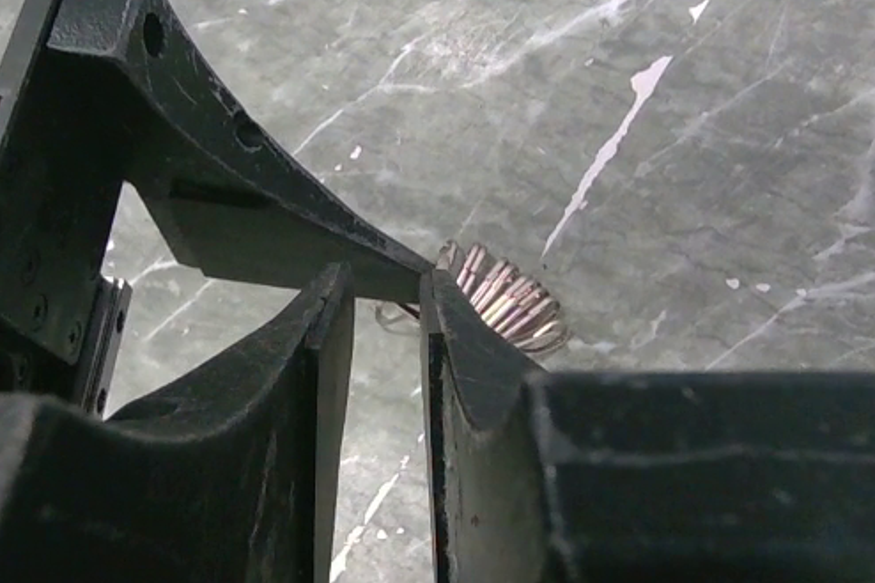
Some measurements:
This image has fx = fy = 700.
How far must I push the gripper forward so the fingertips line up with the keys near (505, 300)? No need to be exact. 0.07 metres
Which side of the fingers is the keys near (505, 300) on, and how far over? No need to be exact. right by 0.04 metres
